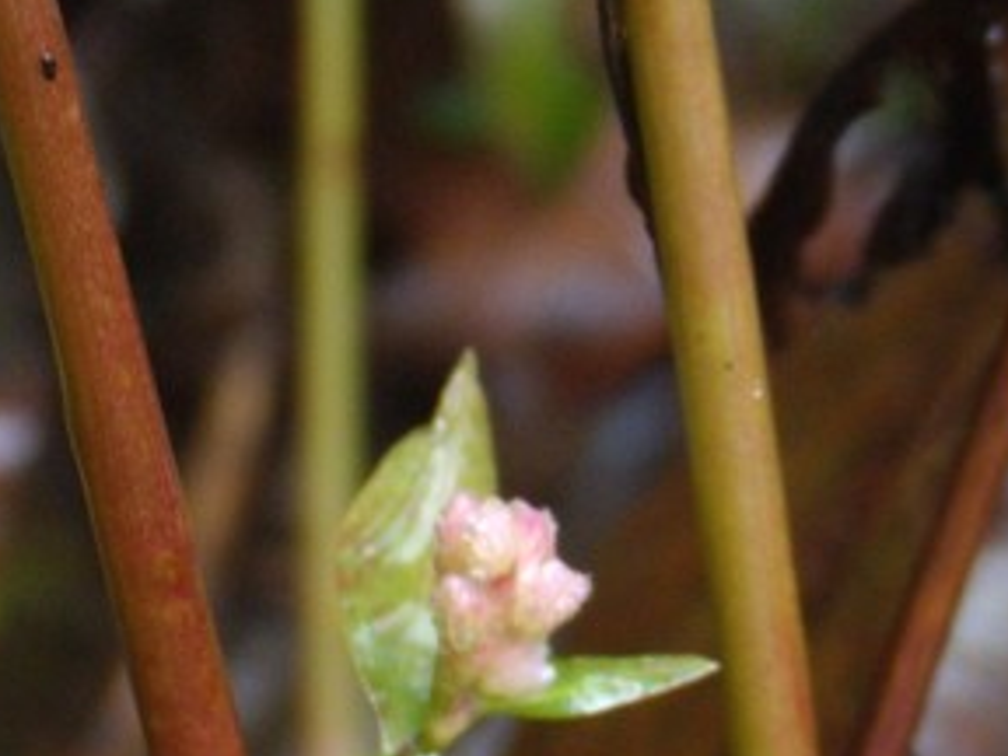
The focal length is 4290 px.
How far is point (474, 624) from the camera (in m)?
0.182
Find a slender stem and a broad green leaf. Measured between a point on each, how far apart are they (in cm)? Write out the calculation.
Slender stem: at (985, 467), depth ≈ 21.5 cm
Broad green leaf: at (407, 551), depth ≈ 19.6 cm
Gap in the image plane ≈ 2.9 cm
Depth gap = 21.5 − 19.6 = 1.9 cm
Distance = √(gap in the image plane² + depth gap²) = √(2.9² + 1.9²) = 3.5 cm
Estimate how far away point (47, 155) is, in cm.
17.9
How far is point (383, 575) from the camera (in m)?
0.196
